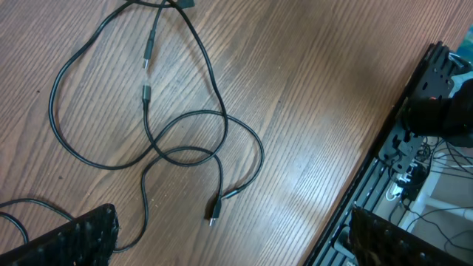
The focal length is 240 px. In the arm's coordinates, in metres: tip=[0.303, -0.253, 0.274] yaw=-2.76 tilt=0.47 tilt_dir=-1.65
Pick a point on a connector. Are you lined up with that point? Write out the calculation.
Connector: pixel (217, 207)
Where the gripper would land: (196, 148)
Offset right in the picture ≈ 0.032 m
Offset up in the picture ≈ -0.093 m
Picture right, in the arm's axes = (cos(yaw), sin(yaw)) = (cos(-2.76), sin(-2.76)) = (-0.928, -0.372)
Picture up, in the arm's axes = (-sin(yaw), cos(yaw)) = (0.372, -0.928)
Move = offset right * picture right + offset up * picture up = 0.032 * (-0.928, -0.372) + (-0.093) * (0.372, -0.928) = (-0.064, 0.074) m
Target = tip + move = (0.303, -0.253) + (-0.064, 0.074) = (0.239, -0.179) m
Length of the move = sqrt((-0.064)^2 + 0.074^2) = 0.098 m
Lined up (within 0.02 m)? 0.098 >= 0.02, so no
